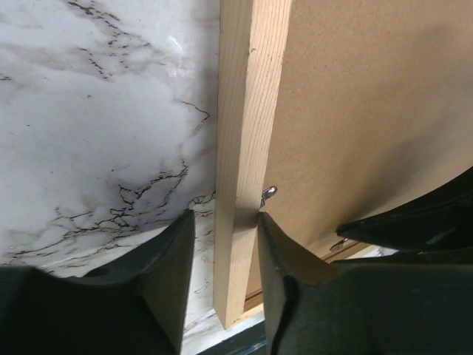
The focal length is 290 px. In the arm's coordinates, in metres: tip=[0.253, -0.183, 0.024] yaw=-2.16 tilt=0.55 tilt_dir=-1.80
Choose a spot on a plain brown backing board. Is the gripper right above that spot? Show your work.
Plain brown backing board: pixel (373, 126)
Going straight down, the gripper lands at: (225, 217)
Gap right in the image ≈ 0.111 m
Gap up in the image ≈ 0.020 m
Image right, in the arm's axes = (cos(yaw), sin(yaw)) = (cos(-2.16), sin(-2.16)) = (-0.556, -0.831)
Image up, in the arm's axes = (-sin(yaw), cos(yaw)) = (0.831, -0.556)
Move = gap right · image right + gap up · image up = 0.111 · (-0.556, -0.831) + 0.020 · (0.831, -0.556) = (-0.045, -0.103) m
Target = tip + move = (0.253, -0.183) + (-0.045, -0.103) = (0.208, -0.286) m
Distance to move = √((-0.045)² + (-0.103)²) = 0.112 m
Lined up (within 0.02 m)? 0.112 ≥ 0.02, so no
